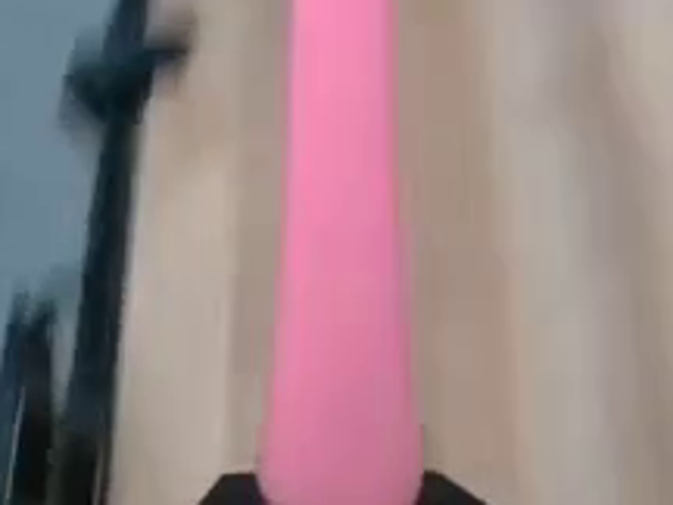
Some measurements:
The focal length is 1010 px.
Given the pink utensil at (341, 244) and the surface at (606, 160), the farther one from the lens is the surface at (606, 160).
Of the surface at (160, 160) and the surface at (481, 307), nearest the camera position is the surface at (481, 307).
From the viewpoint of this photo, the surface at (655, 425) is 285 millimetres away.
